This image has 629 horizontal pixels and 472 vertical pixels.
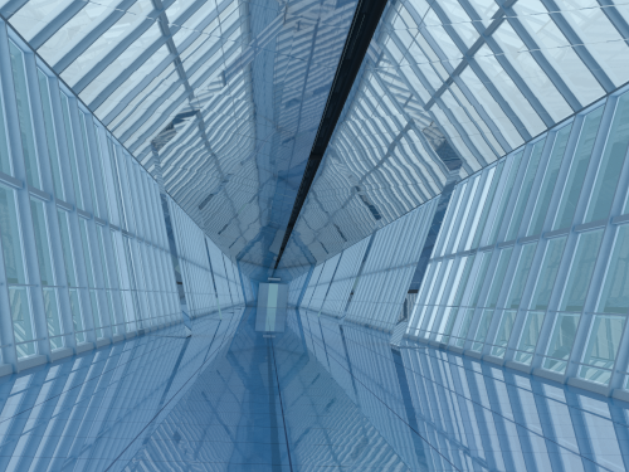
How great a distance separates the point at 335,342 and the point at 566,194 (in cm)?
1080

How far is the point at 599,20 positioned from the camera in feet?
38.0

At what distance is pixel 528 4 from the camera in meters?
10.3

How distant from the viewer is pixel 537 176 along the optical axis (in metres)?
21.6

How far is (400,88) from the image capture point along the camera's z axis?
14386 mm

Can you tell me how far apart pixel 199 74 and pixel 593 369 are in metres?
17.2

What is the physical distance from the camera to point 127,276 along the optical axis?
25.1 meters

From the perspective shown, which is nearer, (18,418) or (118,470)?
(118,470)

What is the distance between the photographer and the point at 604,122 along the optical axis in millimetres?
17605

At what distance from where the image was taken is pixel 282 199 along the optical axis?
3192 cm

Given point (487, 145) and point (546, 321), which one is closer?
point (546, 321)

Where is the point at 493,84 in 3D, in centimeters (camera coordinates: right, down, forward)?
(254, -210, 1508)

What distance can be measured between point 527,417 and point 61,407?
4.12m

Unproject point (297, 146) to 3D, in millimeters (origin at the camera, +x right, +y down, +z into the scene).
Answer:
(-324, -1656, 20196)

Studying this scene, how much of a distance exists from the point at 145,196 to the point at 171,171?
6670mm

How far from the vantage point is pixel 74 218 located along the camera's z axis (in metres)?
19.2

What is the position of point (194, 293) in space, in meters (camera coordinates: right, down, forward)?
(-4.66, 2.05, 44.68)

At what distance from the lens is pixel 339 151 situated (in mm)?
20575

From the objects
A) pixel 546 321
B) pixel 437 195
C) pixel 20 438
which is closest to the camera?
pixel 20 438

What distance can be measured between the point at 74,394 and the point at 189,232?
34148 mm

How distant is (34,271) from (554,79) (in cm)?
761

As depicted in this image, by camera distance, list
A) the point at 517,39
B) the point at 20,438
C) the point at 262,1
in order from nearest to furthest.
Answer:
the point at 20,438
the point at 262,1
the point at 517,39

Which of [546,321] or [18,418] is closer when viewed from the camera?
[18,418]
